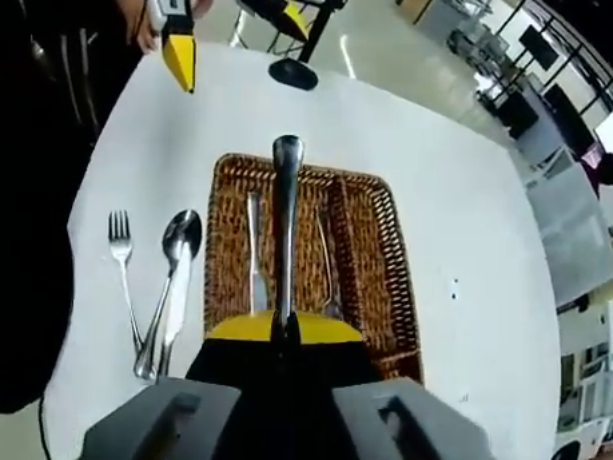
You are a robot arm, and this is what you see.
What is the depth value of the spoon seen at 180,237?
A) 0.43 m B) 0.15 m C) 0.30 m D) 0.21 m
C
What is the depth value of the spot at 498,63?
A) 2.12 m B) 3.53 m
B
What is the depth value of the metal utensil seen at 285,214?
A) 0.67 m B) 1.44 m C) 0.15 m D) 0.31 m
C
